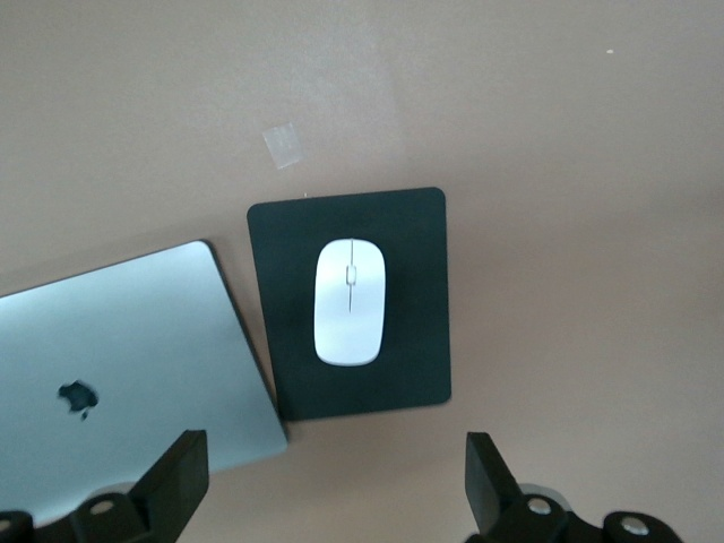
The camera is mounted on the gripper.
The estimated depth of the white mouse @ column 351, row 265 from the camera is 364 millimeters.
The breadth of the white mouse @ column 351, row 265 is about 58 millimeters.
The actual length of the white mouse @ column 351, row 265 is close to 113 millimeters.
